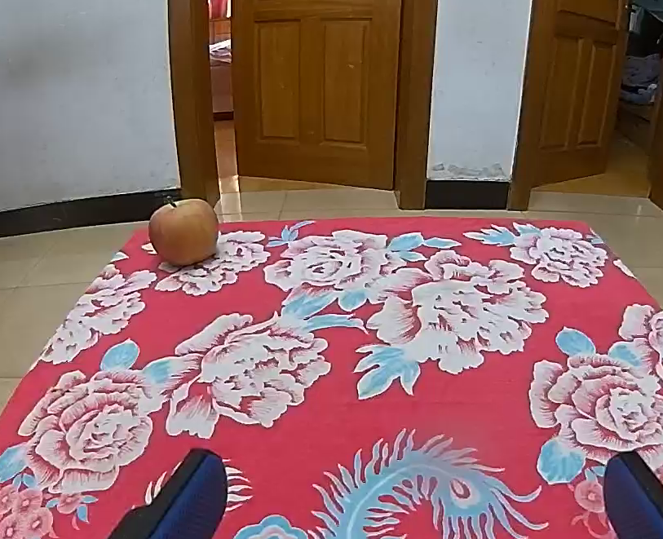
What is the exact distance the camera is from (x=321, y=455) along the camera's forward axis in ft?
0.91

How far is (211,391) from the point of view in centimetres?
32.7

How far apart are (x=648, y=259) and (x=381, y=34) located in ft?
4.52

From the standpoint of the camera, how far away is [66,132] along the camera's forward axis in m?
1.83

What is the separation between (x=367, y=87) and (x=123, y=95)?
39.13 inches

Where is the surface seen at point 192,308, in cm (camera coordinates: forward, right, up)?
(42.1, -12.0, -3.2)

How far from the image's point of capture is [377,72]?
77.05 inches

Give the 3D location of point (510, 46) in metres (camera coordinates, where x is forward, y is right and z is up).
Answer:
(1.670, 0.637, 0.856)

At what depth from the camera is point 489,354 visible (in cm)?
34.8

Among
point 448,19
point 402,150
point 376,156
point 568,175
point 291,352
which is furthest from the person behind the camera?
point 568,175

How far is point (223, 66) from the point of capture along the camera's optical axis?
2690 mm

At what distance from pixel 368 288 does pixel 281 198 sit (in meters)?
1.75

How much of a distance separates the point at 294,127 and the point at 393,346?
199.1cm

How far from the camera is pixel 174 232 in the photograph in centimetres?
46.2

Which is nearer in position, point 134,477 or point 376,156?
point 134,477

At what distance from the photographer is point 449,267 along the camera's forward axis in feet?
1.53

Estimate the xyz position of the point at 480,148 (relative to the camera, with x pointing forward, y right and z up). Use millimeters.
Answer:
(1884, 575, 487)

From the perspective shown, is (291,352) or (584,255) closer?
(291,352)

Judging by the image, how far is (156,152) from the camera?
1.90m

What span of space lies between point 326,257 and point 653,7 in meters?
4.23

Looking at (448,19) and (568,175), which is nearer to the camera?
(448,19)

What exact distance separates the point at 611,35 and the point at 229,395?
2.62 metres

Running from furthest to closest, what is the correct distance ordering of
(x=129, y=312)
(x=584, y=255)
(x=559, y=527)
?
1. (x=584, y=255)
2. (x=129, y=312)
3. (x=559, y=527)
